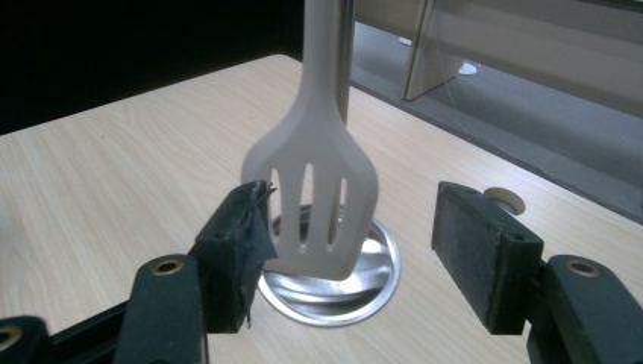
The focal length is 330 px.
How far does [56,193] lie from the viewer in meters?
0.383

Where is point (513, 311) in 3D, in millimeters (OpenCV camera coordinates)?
(42, 29, 72)

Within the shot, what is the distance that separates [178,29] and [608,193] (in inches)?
68.16

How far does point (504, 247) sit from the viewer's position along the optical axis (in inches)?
2.71

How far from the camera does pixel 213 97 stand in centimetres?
55.1

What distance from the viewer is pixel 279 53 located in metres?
0.782

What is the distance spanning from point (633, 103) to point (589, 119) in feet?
2.156

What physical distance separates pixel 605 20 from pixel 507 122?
25.64 inches

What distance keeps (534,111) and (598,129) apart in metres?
0.316

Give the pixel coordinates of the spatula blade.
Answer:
(322,217)

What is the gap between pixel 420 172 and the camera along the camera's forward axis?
43.1cm

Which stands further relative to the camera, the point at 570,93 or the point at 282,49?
the point at 570,93

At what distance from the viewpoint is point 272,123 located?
50.1 cm

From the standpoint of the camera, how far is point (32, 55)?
0.529m

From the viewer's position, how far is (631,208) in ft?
4.416

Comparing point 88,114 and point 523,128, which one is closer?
point 88,114

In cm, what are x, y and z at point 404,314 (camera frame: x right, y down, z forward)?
(7.3, 11.7, 29.0)

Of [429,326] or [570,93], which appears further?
[570,93]
